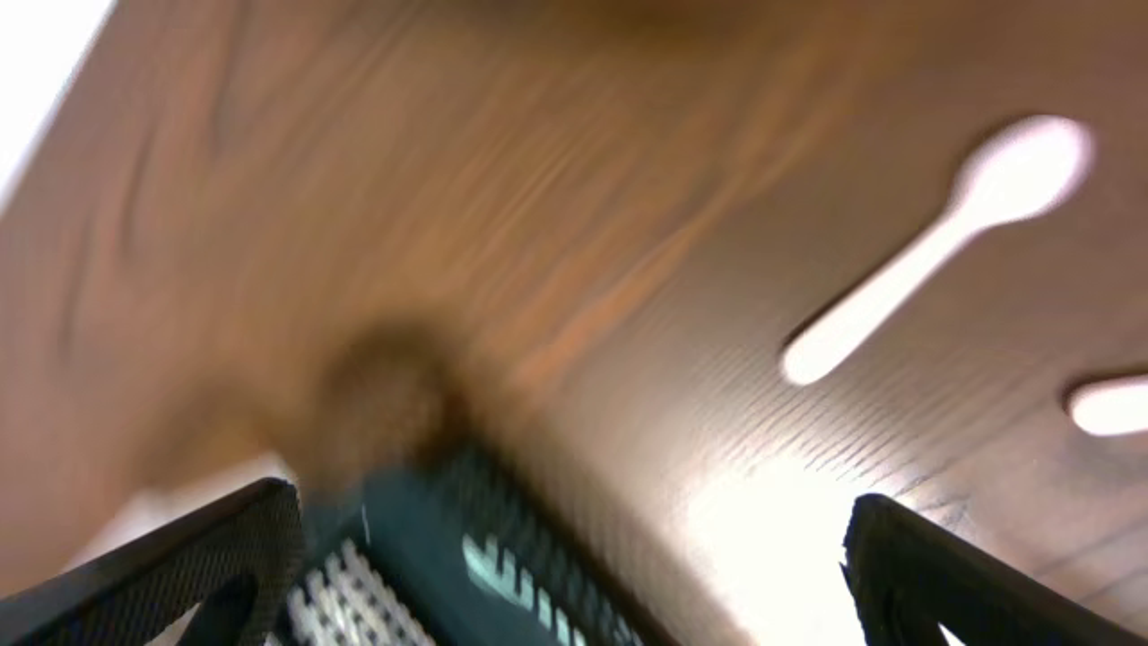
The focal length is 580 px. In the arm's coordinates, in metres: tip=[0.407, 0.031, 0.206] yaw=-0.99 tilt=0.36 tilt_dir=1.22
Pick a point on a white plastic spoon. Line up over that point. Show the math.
White plastic spoon: at (1105, 402)
Where the gripper would land: (662, 331)
Offset right in the picture ≈ 0.201 m
Offset up in the picture ≈ -0.025 m
Picture right, in the arm's axes = (cos(yaw), sin(yaw)) = (cos(-0.99), sin(-0.99)) = (0.549, -0.836)
Picture up, in the arm's axes = (-sin(yaw), cos(yaw)) = (0.836, 0.549)
Move = offset right × picture right + offset up × picture up = 0.201 × (0.549, -0.836) + (-0.025) × (0.836, 0.549) = (0.089, -0.182) m
Goal = tip + move = (0.407, 0.031) + (0.089, -0.182) = (0.496, -0.151) m
Length of the move = √(0.089² + (-0.182)²) = 0.203 m
Lined up before moving (within 0.02 m)? 0.203 ≥ 0.02, so no
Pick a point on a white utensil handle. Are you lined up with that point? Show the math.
White utensil handle: at (854, 316)
Where the gripper would land: (662, 331)
Offset right in the picture ≈ 0.092 m
Offset up in the picture ≈ 0.011 m
Picture right, in the arm's axes = (cos(yaw), sin(yaw)) = (cos(-0.99), sin(-0.99)) = (0.549, -0.836)
Picture up, in the arm's axes = (-sin(yaw), cos(yaw)) = (0.836, 0.549)
Move = offset right × picture right + offset up × picture up = 0.092 × (0.549, -0.836) + 0.011 × (0.836, 0.549) = (0.060, -0.071) m
Goal = tip + move = (0.407, 0.031) + (0.060, -0.071) = (0.467, -0.040) m
Length of the move = √(0.060² + (-0.071)²) = 0.093 m
Lined up (within 0.02 m)? 0.093 ≥ 0.02, so no
